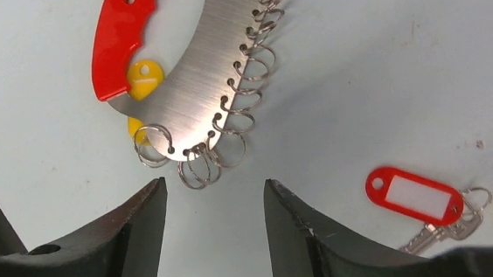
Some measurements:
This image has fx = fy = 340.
Is more or less of the yellow-tagged key at pixel column 146, row 75 found on the photo's right half than on its left half? Less
After a 90-degree clockwise rotation of the image, is the yellow-tagged key at pixel column 146, row 75 positioned below or above the red-tagged key at pixel column 410, row 194? Above
